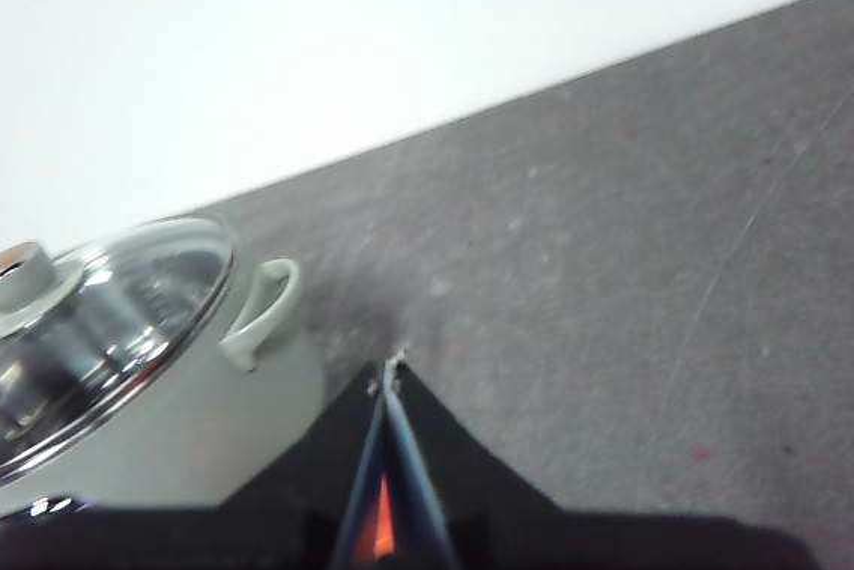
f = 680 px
gripper tip distance to the lid (meters): 0.353
left/right shift for the pot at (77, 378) (meters; use signs: + is right): -0.196
fingertips to the pot along approach axis (meters): 0.262
